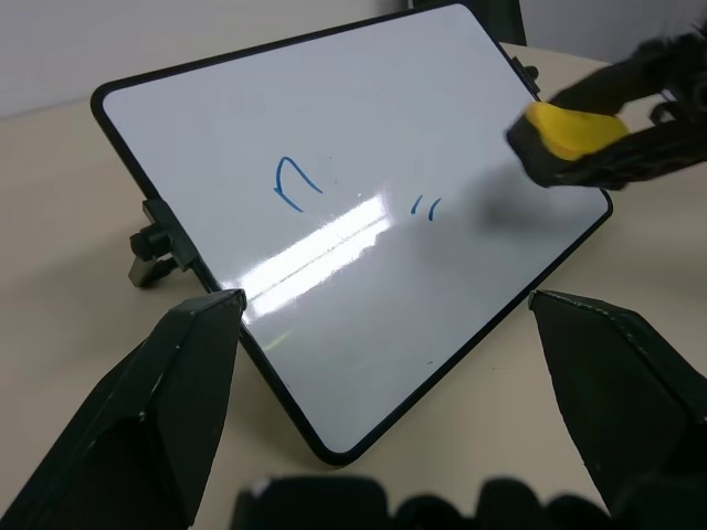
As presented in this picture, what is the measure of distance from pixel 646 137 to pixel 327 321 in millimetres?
160

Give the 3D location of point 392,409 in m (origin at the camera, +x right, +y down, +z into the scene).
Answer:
(0.019, 0.065, 0.201)

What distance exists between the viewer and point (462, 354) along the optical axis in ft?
0.737

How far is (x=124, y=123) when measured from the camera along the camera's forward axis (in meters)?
0.192

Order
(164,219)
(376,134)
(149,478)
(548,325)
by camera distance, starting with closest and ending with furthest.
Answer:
(149,478)
(548,325)
(164,219)
(376,134)

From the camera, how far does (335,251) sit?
21.5 cm

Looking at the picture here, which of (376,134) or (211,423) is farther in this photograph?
(376,134)

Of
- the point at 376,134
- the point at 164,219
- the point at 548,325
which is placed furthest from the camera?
the point at 376,134

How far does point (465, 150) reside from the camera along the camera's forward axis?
0.273 meters

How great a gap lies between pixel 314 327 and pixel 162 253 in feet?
0.239

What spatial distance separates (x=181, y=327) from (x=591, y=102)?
21.1 centimetres

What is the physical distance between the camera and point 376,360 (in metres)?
0.206

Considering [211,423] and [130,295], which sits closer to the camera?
[211,423]

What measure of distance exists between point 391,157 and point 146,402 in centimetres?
21.0

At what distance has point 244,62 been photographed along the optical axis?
0.227 meters

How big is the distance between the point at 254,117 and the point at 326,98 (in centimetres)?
4.5

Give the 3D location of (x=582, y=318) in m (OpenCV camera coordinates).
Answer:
(0.044, 0.010, 0.083)

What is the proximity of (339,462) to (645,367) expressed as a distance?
14.6cm

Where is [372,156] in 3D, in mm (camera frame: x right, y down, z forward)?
(11, -62, 242)

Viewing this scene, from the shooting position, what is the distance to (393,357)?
0.210 meters

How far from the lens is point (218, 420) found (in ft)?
0.279

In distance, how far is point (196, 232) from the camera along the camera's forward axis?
7.50 inches
